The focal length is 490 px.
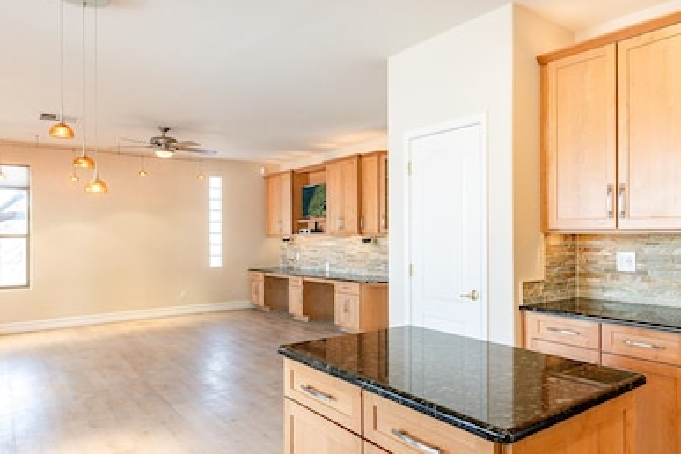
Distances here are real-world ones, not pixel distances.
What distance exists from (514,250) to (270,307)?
6.73m

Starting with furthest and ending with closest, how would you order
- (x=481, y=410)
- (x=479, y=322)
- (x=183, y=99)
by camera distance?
(x=183, y=99) → (x=479, y=322) → (x=481, y=410)

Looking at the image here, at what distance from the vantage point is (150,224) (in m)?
8.76

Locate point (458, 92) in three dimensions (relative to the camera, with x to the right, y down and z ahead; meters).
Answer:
(0.80, -0.90, 3.22)

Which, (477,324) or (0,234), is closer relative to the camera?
(477,324)

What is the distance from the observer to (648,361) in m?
2.28

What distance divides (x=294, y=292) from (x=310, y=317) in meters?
0.48

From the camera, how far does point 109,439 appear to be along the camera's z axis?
3731 millimetres

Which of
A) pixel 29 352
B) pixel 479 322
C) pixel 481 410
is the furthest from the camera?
pixel 29 352

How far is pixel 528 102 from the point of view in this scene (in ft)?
9.66

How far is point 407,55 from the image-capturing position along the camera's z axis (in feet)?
12.1

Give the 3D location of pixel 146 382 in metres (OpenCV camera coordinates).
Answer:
(-1.78, 1.48, 5.05)

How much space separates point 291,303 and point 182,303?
2022 mm

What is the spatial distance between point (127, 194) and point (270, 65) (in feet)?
17.2

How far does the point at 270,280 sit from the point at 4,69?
17.3 feet

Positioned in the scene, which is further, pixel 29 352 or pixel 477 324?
pixel 29 352

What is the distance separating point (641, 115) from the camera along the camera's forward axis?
99.2 inches

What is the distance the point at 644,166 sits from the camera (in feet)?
8.23

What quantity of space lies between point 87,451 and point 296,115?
12.4ft

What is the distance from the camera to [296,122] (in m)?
6.19

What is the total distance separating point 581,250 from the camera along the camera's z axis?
321cm

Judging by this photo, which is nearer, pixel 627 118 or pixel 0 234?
pixel 627 118

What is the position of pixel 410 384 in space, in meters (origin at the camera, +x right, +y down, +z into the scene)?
(0.23, 0.49, 1.50)
